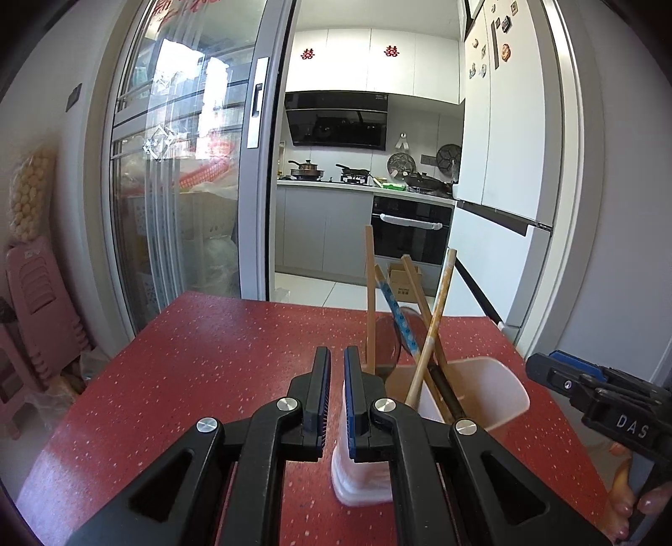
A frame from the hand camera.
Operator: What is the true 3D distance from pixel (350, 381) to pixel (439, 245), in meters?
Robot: 1.906 meters
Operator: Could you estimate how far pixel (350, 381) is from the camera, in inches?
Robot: 3.6 inches
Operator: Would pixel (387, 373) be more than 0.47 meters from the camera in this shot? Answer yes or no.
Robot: No
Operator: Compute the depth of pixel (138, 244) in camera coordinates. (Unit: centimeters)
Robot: 68.2 centimeters
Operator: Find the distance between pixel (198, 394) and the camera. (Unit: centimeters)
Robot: 29.1 centimeters
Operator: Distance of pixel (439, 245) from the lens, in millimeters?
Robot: 1813 millimeters
